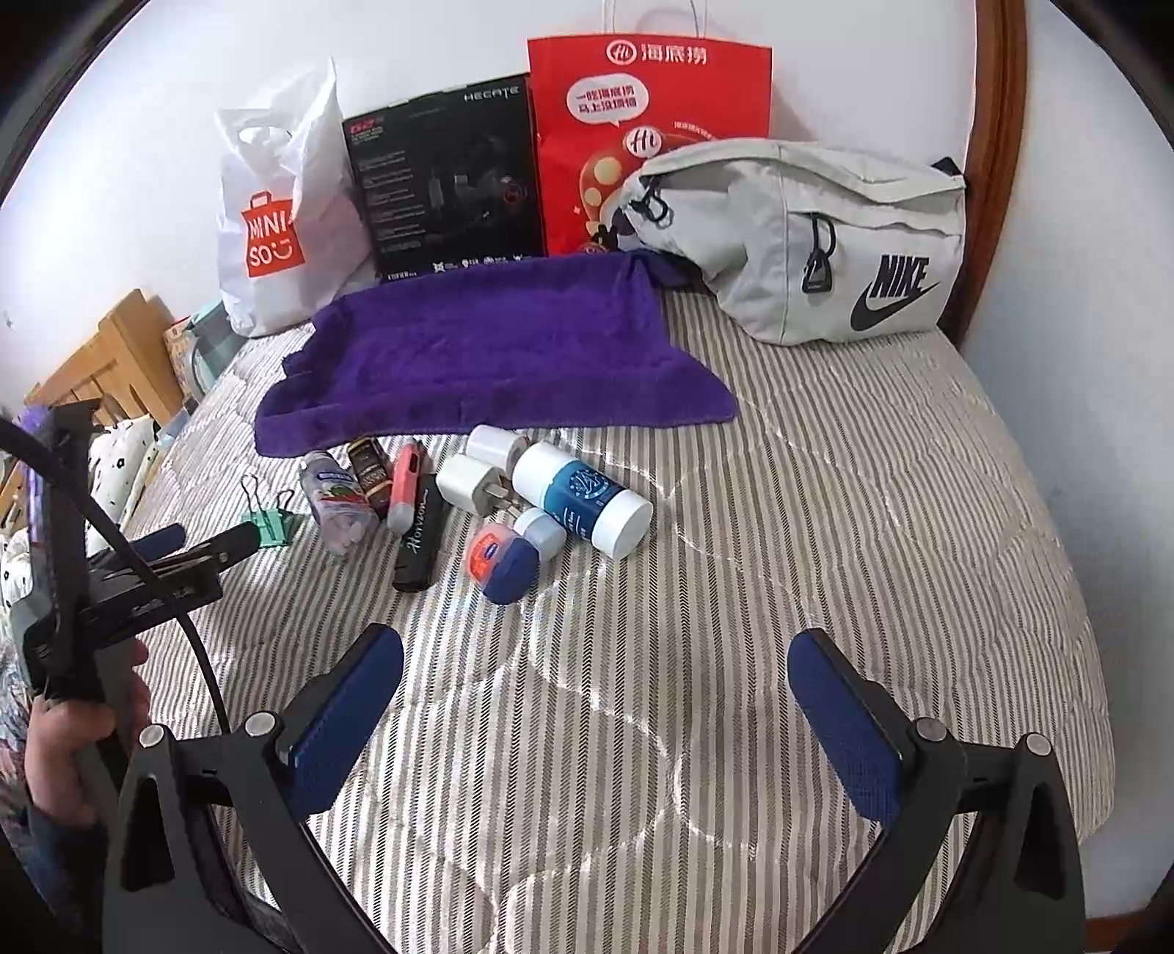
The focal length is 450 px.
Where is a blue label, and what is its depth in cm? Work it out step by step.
Pixel: (580, 492)
Edges: (561, 524), (596, 471)
Span in the image = sqrt((596 - 561)^2 + (524 - 471)^2) = 64 px
Real span ≈ 3.4 cm
Distance = focal length * real span / span in the image = 450 * 3.4 / 64 = 23.9 cm
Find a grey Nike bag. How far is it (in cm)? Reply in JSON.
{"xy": [808, 240], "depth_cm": 27.8}
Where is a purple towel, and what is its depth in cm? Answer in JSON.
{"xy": [536, 343], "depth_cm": 36.6}
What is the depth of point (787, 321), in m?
0.331
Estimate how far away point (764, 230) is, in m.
0.281
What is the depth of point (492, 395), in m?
0.288
